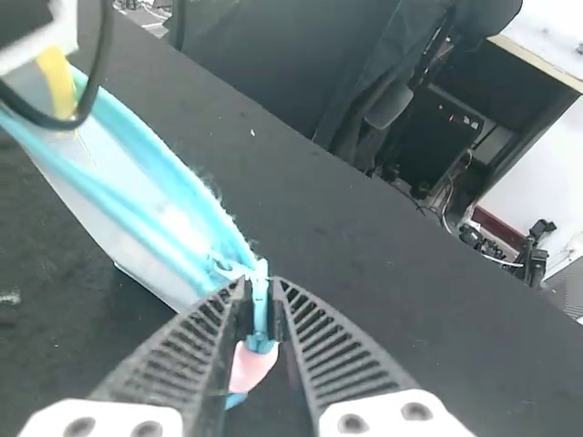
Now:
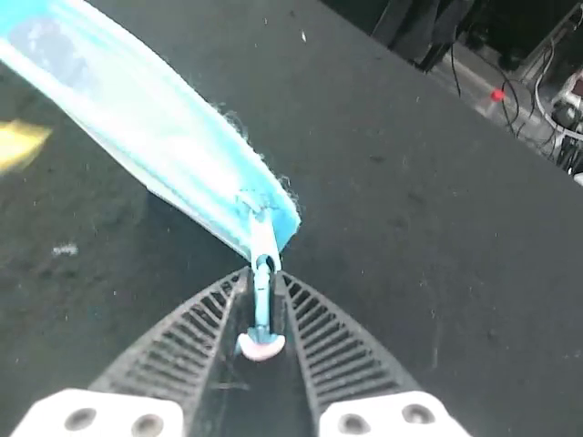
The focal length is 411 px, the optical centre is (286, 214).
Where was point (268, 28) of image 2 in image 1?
[223, 125]
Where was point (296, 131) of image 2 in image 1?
[248, 204]
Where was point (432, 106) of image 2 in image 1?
[363, 193]
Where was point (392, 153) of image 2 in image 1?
[333, 227]
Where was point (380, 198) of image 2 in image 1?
[325, 264]
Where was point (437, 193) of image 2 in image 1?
[374, 262]
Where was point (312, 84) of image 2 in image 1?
[262, 169]
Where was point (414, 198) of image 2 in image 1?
[354, 265]
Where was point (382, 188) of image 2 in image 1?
[326, 255]
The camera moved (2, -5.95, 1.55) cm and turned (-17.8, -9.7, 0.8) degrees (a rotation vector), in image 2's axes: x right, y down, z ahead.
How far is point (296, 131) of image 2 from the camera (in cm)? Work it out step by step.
In image 1: (248, 204)
Lens distortion: small
Corrected for the turn = (248, 204) rotated by (17.8, 9.7, -0.8) degrees = (317, 71)
Disparity in y = 71 - 131 = -60 px
Pixels from centre = 71 - 214 = -143 px
Depth = (focal length · move down - pixels from centre · move ahead) / disparity = (411 · (-5.95) - (-143) · 1.55) / (-60) = (-2445.45 - (-221.65)) / (-60) = -2223.8 / (-60) = 37.1 cm
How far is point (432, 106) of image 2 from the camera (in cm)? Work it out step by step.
In image 1: (363, 193)
Lens distortion: small
Corrected for the turn = (363, 193) rotated by (17.8, 9.7, -0.8) degrees = (446, 52)
Disparity in y = 52 - 106 = -54 px
Pixels from centre = 52 - 214 = -162 px
Depth = (focal length · move down - pixels from centre · move ahead) / disparity = (411 · (-5.95) - (-162) · 1.55) / (-54) = (-2445.45 - (-251.1)) / (-54) = -2194.35 / (-54) = 40.6 cm
